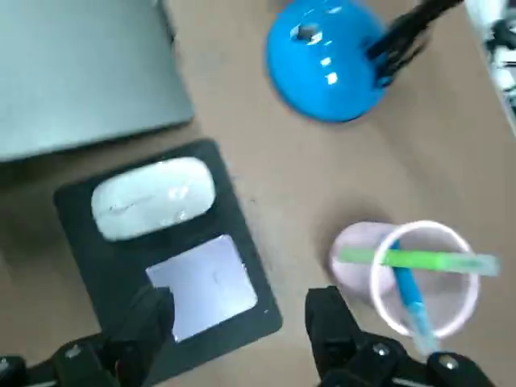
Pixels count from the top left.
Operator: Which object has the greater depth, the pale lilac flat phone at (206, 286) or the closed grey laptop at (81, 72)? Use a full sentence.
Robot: Given the pale lilac flat phone at (206, 286) and the closed grey laptop at (81, 72), the farther one from the lens is the pale lilac flat phone.
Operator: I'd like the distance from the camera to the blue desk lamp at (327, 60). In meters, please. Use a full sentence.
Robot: The blue desk lamp at (327, 60) sits 0.305 meters from the camera.
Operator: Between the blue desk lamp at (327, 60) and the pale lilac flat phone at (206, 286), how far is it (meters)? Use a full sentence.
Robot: Between the pale lilac flat phone at (206, 286) and the blue desk lamp at (327, 60), the distance is 0.247 meters.
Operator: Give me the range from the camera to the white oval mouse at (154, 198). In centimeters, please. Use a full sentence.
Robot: Relative to the camera, the white oval mouse at (154, 198) sits at a depth of 26.4 centimeters.
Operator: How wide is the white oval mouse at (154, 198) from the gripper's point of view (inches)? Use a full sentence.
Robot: From the image, the width of the white oval mouse at (154, 198) is estimated at 2.2 inches.
